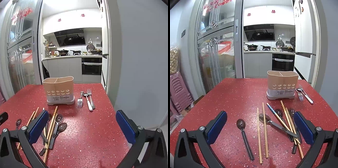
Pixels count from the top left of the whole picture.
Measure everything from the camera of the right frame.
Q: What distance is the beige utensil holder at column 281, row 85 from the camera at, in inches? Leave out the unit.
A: 14.0
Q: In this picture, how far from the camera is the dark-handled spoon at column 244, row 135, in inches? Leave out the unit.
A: 8.3
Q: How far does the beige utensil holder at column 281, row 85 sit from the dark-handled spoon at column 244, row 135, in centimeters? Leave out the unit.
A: 26.6
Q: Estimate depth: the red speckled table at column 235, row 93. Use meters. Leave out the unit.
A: 0.473
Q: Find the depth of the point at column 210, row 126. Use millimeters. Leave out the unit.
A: 69
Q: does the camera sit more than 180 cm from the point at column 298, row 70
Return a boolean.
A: false
